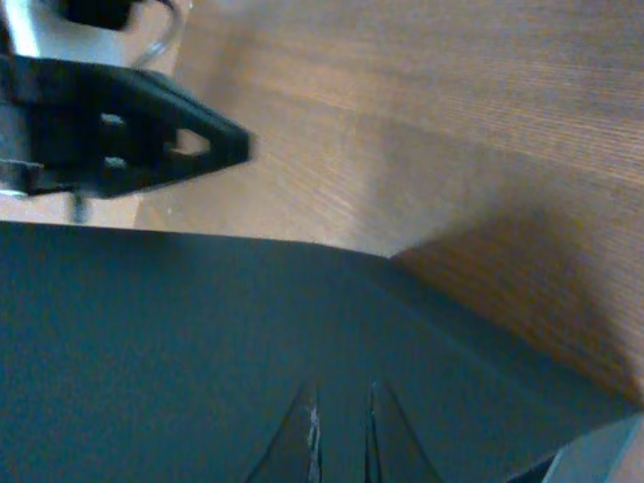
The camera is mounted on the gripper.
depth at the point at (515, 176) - 27.7 centimetres.
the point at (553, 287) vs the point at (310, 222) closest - The point at (553, 287).
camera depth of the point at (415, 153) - 34.9 centimetres.
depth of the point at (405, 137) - 36.0 centimetres.
